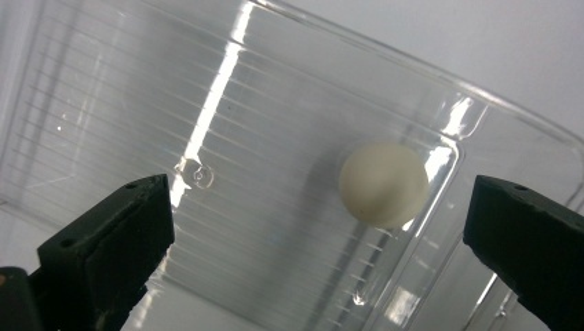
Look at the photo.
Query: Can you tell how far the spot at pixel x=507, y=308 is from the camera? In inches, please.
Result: 6.9 in
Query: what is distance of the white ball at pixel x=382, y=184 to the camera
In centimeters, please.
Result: 16.0 cm
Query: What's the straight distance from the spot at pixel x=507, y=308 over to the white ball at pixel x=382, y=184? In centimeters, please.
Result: 10.9 cm
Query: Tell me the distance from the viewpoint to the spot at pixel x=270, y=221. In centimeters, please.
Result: 18.1 cm
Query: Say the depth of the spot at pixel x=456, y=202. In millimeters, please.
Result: 169 mm
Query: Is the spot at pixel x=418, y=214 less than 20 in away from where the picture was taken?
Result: yep
